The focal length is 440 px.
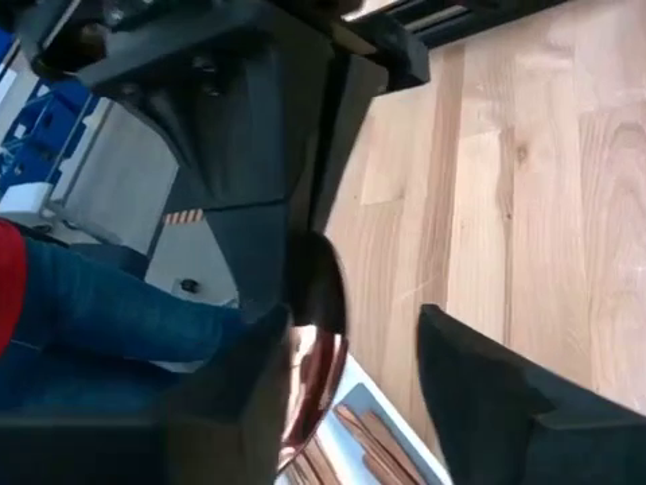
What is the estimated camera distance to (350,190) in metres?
0.442

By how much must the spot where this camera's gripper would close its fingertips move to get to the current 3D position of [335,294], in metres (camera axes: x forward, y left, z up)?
(0.009, 0.004, 0.005)

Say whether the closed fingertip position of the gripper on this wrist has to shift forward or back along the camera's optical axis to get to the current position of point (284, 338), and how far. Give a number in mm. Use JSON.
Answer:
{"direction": "back", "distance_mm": 21}

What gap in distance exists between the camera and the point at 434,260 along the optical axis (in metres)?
0.356

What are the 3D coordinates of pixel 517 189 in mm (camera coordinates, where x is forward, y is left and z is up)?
(343, -151, 41)

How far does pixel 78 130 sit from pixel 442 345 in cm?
319.7

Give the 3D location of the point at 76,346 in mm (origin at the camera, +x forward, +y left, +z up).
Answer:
(765, 444, -188)

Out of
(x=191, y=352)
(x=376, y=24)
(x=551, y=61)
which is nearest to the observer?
(x=376, y=24)

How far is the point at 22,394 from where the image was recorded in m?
0.659

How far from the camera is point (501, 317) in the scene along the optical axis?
308 millimetres

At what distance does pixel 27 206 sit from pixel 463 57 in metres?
1.213

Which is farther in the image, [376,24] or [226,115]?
[376,24]

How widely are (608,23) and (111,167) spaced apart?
9.539 ft

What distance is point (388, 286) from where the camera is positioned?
1.214 feet

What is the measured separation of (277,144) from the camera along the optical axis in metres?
0.101

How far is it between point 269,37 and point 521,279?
0.277 m

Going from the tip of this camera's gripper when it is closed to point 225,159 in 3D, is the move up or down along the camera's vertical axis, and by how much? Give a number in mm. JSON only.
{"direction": "up", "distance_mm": 41}

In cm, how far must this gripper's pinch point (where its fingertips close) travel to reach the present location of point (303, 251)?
2.3

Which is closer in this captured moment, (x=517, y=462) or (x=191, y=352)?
(x=517, y=462)

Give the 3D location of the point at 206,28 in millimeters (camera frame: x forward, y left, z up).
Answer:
(89, 24, 44)

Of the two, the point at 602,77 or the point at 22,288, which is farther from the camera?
the point at 22,288

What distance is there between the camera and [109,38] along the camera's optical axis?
101 millimetres

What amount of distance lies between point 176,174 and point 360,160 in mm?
1993

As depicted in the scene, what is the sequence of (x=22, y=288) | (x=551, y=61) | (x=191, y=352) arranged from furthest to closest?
(x=191, y=352)
(x=22, y=288)
(x=551, y=61)

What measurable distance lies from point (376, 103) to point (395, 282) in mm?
214

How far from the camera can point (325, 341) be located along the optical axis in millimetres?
116

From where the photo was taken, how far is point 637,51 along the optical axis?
335 mm
